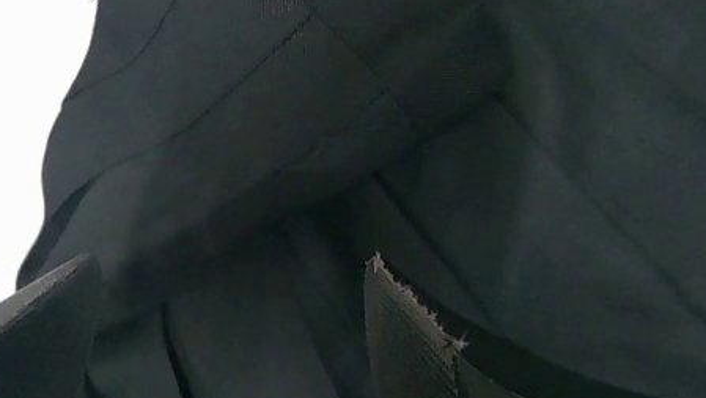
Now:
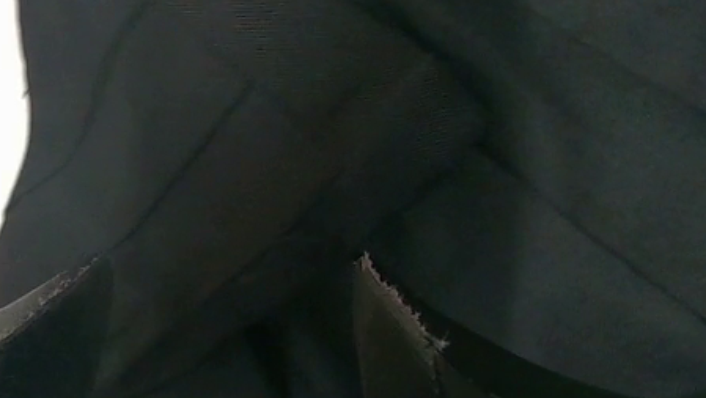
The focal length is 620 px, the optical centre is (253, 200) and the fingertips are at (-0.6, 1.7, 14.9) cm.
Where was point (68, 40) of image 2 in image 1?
out of view
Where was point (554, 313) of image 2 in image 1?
[542, 254]
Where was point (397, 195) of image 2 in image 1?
[421, 132]
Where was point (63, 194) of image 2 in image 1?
[124, 91]
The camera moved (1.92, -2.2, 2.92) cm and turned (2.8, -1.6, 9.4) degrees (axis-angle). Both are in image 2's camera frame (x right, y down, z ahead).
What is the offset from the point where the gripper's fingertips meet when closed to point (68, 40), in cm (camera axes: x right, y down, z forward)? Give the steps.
Same point in image 1: out of view, so can't triangulate
Depth by eye: about 21.0 cm
Right of the camera = (x - centre x) * depth / focal length = (68 - 253) * 21.0 / 620 = -6.3 cm
Down from the camera = (y - centre y) * depth / focal length = (40 - 200) * 21.0 / 620 = -5.4 cm
Offset = (right, down, depth) - fingertips = (-6.3, -5.4, 21.0) - (-0.6, 1.7, 14.9) = (-5.7, -7.1, 6.1) cm
Between the fingers? no
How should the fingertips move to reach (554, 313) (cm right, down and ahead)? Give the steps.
Same point in image 1: (542, 254)
Lens distortion: small
Without the rotation = (542, 254) rotated by (-2.8, 1.6, -9.4) degrees = (572, 235)
Shift in y = 235 - 313 = -78 px
Pixels from centre = 235 - 200 = 35 px
Depth = (focal length * move down - pixels from centre * move ahead) / shift = (620 * (-2.2) - 35 * 2.92) / (-78) = (-1364 - 102.2) / (-78) = -1466.2 / (-78) = 18.8 cm
Right of the camera = (x - centre x) * depth / focal length = (554 - 253) * 18.8 / 620 = 9.1 cm
Down from the camera = (y - centre y) * depth / focal length = (313 - 200) * 18.8 / 620 = 3.4 cm
Offset = (right, down, depth) - fingertips = (9.1, 3.4, 18.8) - (-0.6, 1.7, 14.9) = (9.7, 1.7, 3.9) cm
Between the fingers? no
